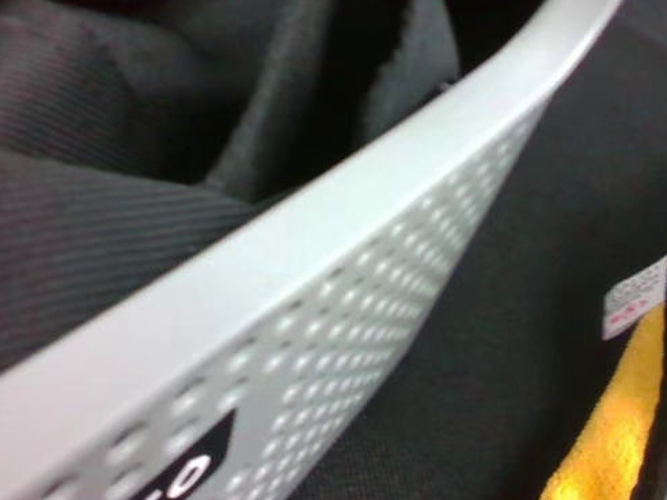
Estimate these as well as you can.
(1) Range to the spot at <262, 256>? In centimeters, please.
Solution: The spot at <262, 256> sits about 9.4 centimeters away.
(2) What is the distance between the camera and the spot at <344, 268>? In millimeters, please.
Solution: Looks like 130 millimeters.
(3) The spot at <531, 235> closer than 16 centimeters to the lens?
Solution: No.
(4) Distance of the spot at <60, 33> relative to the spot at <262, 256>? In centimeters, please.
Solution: It's about 5.7 centimeters.
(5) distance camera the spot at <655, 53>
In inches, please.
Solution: Roughly 18.6 inches from the viewpoint.
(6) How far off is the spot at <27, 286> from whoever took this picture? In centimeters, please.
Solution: Close to 8.5 centimeters.
